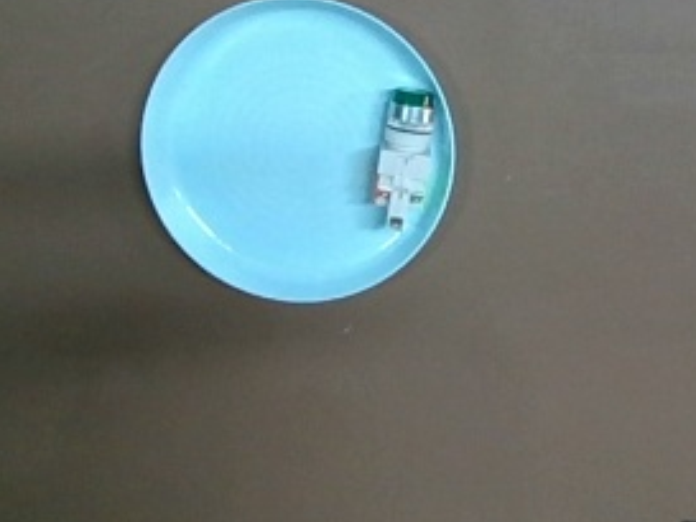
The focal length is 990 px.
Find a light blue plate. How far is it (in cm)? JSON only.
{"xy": [261, 128], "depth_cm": 59.3}
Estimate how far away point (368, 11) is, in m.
0.583
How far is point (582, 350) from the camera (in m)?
0.632
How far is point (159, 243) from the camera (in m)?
0.612
